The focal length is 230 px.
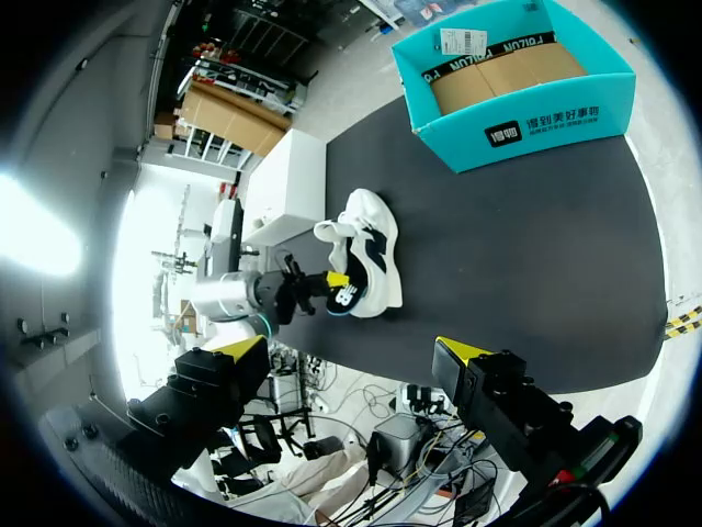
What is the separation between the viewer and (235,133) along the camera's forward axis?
2.932 m

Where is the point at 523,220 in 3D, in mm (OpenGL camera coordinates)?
(280, 64, -302)

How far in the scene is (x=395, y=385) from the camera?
1291mm

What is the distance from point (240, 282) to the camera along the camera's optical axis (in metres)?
0.438

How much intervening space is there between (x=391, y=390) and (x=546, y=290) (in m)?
1.308

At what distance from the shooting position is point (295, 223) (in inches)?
26.74

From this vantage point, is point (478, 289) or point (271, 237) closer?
point (478, 289)

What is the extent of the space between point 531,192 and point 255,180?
921 mm

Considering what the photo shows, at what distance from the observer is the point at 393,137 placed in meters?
0.527

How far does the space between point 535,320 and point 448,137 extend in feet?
1.030

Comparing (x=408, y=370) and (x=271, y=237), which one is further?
(x=271, y=237)

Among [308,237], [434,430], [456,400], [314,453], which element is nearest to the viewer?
[456,400]

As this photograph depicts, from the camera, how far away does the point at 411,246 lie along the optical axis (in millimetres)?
464

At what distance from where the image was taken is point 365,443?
1.366m

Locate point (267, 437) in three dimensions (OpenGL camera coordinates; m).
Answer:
(-0.839, -1.748, -1.662)

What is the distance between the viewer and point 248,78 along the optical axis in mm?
2367

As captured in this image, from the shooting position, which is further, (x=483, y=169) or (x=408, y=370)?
(x=408, y=370)

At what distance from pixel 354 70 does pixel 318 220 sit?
8.274 ft

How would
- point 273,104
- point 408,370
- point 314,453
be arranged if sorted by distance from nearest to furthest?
point 408,370 < point 314,453 < point 273,104

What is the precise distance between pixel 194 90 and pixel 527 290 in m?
3.823

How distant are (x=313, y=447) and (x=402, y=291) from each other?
1.752 meters

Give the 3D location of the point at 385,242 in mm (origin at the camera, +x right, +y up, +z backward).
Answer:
(67, 35, -474)

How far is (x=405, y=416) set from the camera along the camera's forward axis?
1048mm
